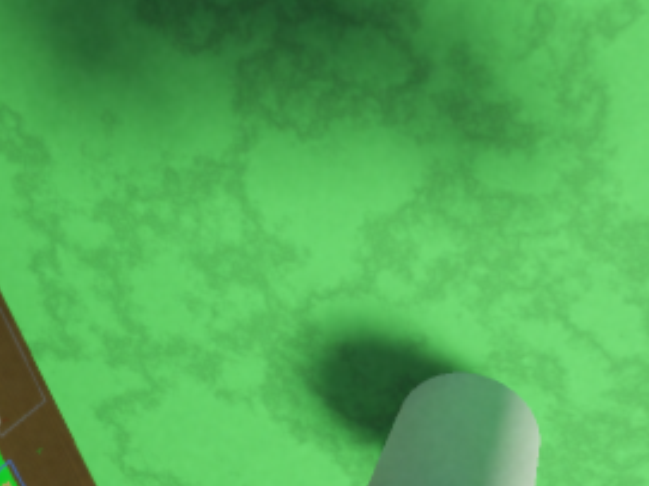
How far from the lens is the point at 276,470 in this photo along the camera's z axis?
0.291 meters

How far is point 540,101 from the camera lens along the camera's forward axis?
21.4 centimetres

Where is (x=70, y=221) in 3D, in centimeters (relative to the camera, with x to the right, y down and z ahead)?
(-8.7, -0.7, 28.1)

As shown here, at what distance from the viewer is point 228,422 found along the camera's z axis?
29.0 cm

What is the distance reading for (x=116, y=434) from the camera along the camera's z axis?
1.017 ft

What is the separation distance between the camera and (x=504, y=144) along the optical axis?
22.2 centimetres

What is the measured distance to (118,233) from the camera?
27.6 centimetres

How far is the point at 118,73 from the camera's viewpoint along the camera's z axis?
254 millimetres

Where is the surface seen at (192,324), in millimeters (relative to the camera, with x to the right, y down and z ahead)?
(-46, 30, 280)

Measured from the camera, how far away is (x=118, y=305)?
0.287 metres

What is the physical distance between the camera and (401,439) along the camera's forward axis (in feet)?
0.742

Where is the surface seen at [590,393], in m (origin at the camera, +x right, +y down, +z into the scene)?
(0.087, 0.049, 0.239)
